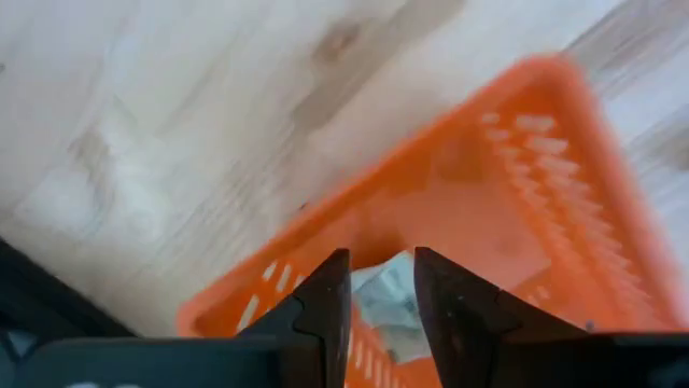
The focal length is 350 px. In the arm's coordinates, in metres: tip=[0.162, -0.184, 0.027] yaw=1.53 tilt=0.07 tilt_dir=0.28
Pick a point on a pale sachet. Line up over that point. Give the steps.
Pale sachet: at (382, 300)
Where the gripper would land: (371, 212)
Error right in the picture ≈ 0.003 m
Error up in the picture ≈ -0.026 m
Picture right, in the arm's axes = (cos(yaw), sin(yaw)) = (cos(1.53), sin(1.53)) = (0.041, 0.999)
Picture up, in the arm's axes = (-sin(yaw), cos(yaw)) = (-0.999, 0.041)
Move = error right · picture right + error up · picture up = 0.003 · (0.041, 0.999) + (-0.026) · (-0.999, 0.041) = (0.026, 0.002) m
New position = tip + move = (0.162, -0.184) + (0.026, 0.002) = (0.188, -0.182) m
Length of the move = √(0.026² + 0.002²) = 0.026 m
Already lined up (within 0.02 m)? 0.026 ≥ 0.02, so no
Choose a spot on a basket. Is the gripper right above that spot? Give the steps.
Basket: at (518, 162)
Where the gripper would land: (371, 212)
Error right in the picture ≈ 0.055 m
Error up in the picture ≈ 0.020 m
Picture right, in the arm's axes = (cos(yaw), sin(yaw)) = (cos(1.53), sin(1.53)) = (0.041, 0.999)
Picture up, in the arm's axes = (-sin(yaw), cos(yaw)) = (-0.999, 0.041)
Move = error right · picture right + error up · picture up = 0.055 · (0.041, 0.999) + 0.020 · (-0.999, 0.041) = (-0.018, 0.056) m
New position = tip + move = (0.162, -0.184) + (-0.018, 0.056) = (0.144, -0.128) m
Length of the move = √((-0.018)² + 0.056²) = 0.059 m
Lined up (within 0.02 m)? 0.059 ≥ 0.02, so no
